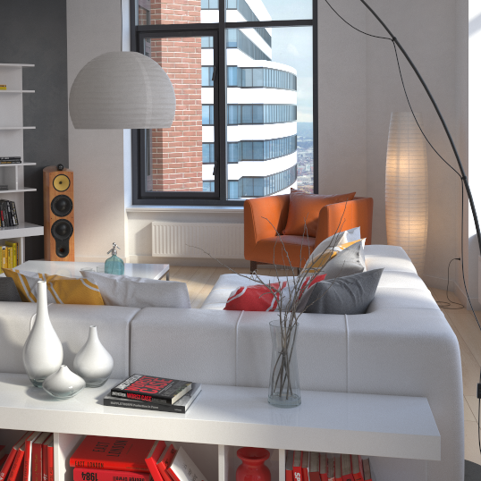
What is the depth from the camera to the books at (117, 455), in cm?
295.9
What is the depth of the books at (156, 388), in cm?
286.3
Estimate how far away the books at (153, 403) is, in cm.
288.8
